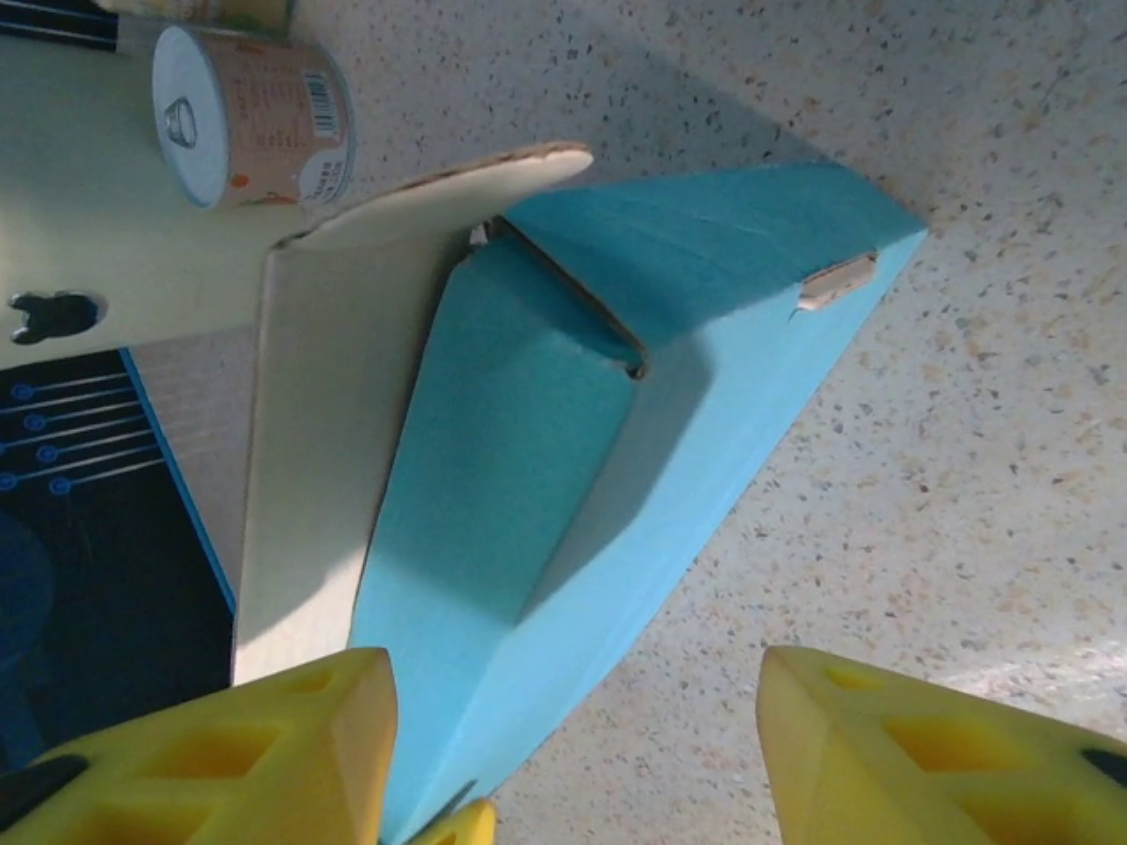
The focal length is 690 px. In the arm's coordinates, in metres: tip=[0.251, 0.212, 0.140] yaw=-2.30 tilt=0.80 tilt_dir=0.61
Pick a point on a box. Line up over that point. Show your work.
Box: at (583, 440)
Spot straight below the gripper: (925, 455)
Offset right in the image ≈ 0.001 m
Offset up in the image ≈ 0.035 m
Image right, in the arm's axes = (cos(yaw), sin(yaw)) = (cos(-2.30), sin(-2.30)) = (-0.666, -0.746)
Image up, in the arm's axes = (-sin(yaw), cos(yaw)) = (0.746, -0.666)
Move = offset right × image right + offset up × image up = 0.001 × (-0.666, -0.746) + 0.035 × (0.746, -0.666) = (0.025, -0.024) m
Target = tip + move = (0.251, 0.212) + (0.025, -0.024) = (0.276, 0.188) m
Length of the move = √(0.025² + (-0.024)²) = 0.035 m
Lined up to begin with (within 0.02 m)? 0.035 ≥ 0.02, so no
